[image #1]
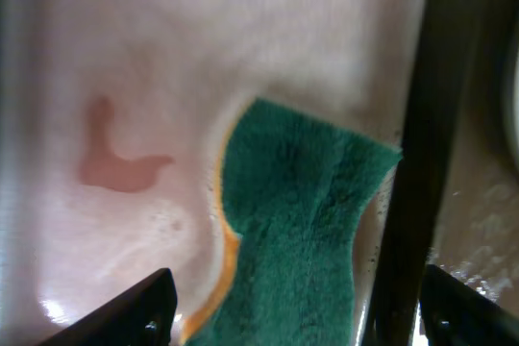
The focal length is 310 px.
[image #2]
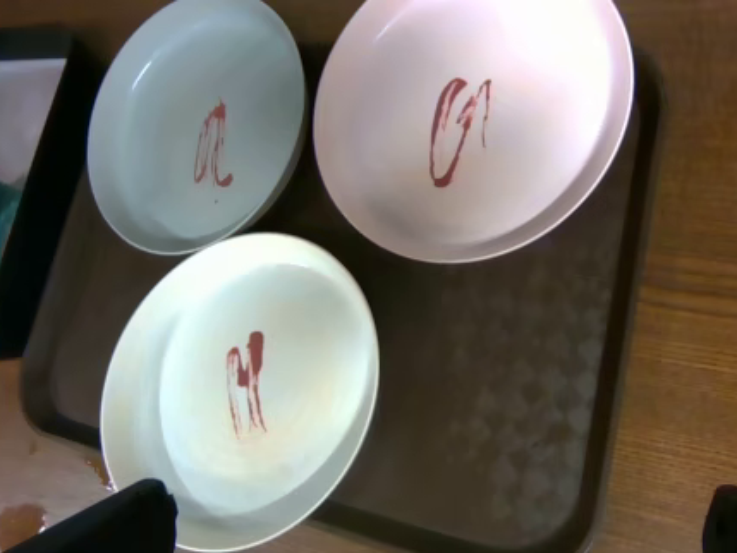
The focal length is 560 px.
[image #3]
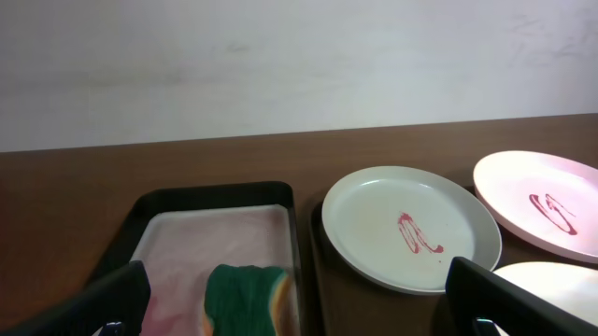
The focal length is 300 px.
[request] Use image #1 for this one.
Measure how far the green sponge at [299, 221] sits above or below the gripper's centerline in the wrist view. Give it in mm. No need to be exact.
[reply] up: 3 mm
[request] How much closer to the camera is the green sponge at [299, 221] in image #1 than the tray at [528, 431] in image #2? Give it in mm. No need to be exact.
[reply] 174 mm
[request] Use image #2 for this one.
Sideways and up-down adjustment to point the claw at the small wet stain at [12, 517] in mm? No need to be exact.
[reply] left: 303 mm, down: 228 mm
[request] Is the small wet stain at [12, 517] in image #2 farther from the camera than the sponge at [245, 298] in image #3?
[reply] yes
